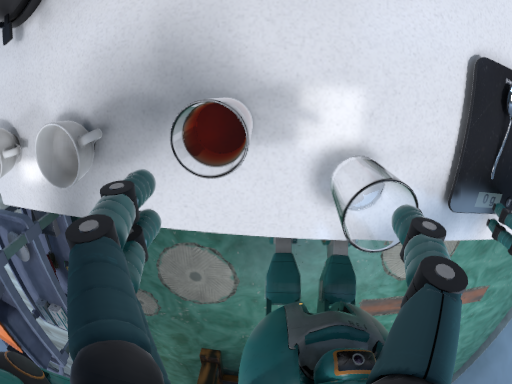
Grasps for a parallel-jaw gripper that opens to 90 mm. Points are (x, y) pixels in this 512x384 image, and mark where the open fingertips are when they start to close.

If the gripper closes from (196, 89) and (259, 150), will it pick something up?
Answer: Yes

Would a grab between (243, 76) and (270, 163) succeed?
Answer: No

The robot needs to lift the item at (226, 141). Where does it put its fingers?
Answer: [[191, 97], [249, 159]]

